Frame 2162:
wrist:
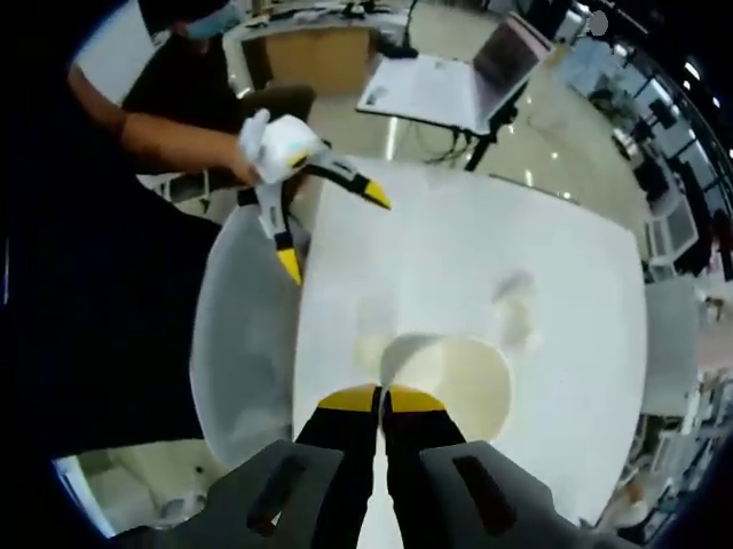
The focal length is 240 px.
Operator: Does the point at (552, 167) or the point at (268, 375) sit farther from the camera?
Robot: The point at (552, 167).
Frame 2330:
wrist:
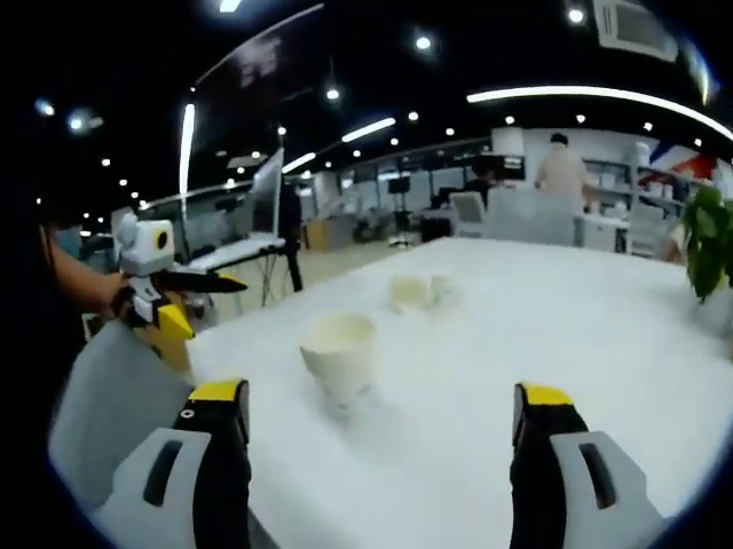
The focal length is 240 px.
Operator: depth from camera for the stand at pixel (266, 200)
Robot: 62.4 centimeters.
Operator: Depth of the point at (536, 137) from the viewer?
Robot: 352.9 centimeters.
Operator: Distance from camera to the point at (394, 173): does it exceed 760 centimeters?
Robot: No.
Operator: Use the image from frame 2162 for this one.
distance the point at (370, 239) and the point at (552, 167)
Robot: 228.8 centimeters.
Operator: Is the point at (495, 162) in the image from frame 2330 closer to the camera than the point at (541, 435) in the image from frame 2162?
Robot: No.
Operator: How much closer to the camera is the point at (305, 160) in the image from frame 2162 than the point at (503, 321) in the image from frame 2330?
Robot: 15.2 centimeters.
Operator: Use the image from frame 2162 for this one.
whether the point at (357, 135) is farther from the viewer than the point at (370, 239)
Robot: Yes.
